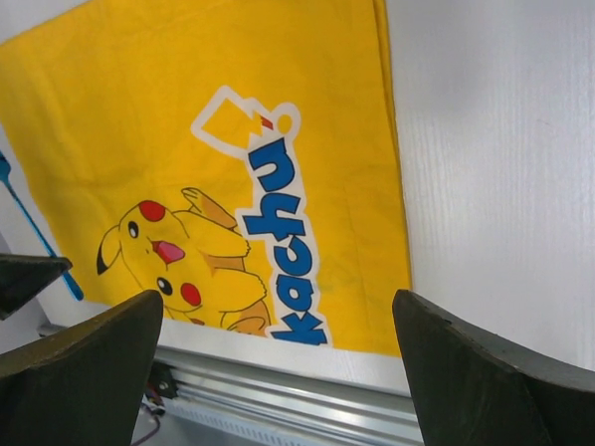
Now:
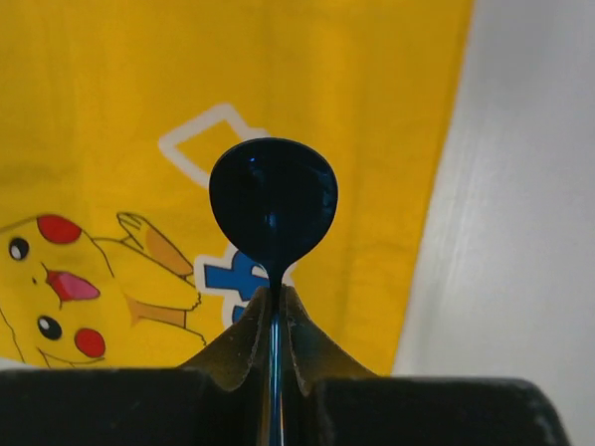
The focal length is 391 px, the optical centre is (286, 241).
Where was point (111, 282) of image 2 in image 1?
[189, 242]
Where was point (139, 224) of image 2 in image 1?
[196, 194]
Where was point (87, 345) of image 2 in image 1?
[189, 297]
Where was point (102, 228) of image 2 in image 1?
[176, 203]
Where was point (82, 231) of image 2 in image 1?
[165, 208]
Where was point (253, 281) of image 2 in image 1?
[280, 222]
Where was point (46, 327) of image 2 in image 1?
[162, 285]
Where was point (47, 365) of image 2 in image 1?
[171, 316]
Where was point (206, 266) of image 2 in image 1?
[244, 217]
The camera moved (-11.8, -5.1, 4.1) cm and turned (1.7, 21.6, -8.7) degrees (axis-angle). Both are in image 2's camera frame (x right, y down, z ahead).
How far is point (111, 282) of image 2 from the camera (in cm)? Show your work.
In image 1: (189, 242)
Lens distortion: small
Without the rotation = (189, 242) rotated by (-1.7, -21.6, 8.7) degrees = (8, 225)
Shift in x = 8 - 111 = -103 px
Pixels from centre = 8 - 286 = -278 px
Depth = (focal length * move right - pixels from centre * move ahead) / shift = (391 * (-11.8) - (-278) * 4.1) / (-103) = (-4613.8 - (-1139.8)) / (-103) = -3474 / (-103) = 33.7 cm
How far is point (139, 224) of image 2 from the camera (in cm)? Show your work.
In image 1: (196, 194)
Lens distortion: small
Without the rotation = (196, 194) rotated by (-1.7, -21.6, 8.7) degrees = (28, 171)
Shift in x = 28 - 139 = -111 px
Pixels from centre = 28 - 286 = -258 px
Depth = (focal length * move right - pixels from centre * move ahead) / shift = (391 * (-11.8) - (-258) * 4.1) / (-111) = (-4613.8 - (-1057.8)) / (-111) = -3556 / (-111) = 32.0 cm
